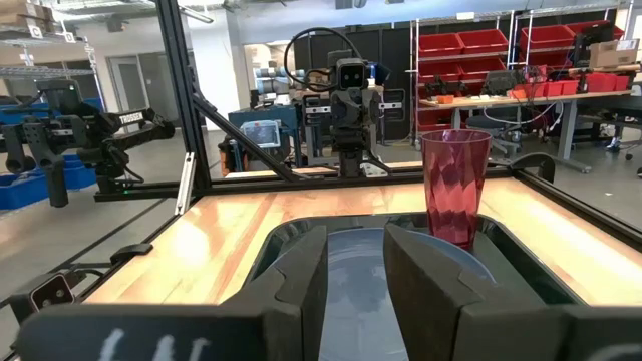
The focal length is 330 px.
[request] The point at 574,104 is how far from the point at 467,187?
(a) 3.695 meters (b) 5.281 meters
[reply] a
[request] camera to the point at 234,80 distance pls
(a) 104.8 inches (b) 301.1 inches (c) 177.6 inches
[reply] c
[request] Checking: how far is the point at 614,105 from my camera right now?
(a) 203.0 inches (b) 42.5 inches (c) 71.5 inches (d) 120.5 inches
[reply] d
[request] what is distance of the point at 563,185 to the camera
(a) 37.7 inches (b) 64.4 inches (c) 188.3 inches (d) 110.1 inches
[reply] d
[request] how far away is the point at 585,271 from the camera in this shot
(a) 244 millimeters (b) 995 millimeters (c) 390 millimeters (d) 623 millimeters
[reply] c
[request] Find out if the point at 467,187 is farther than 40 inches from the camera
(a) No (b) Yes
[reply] a
